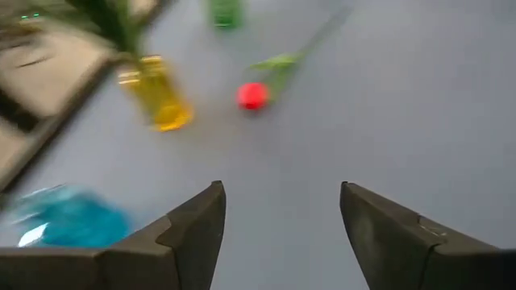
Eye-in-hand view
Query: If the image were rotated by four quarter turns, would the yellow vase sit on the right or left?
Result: left
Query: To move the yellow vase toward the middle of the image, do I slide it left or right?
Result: right
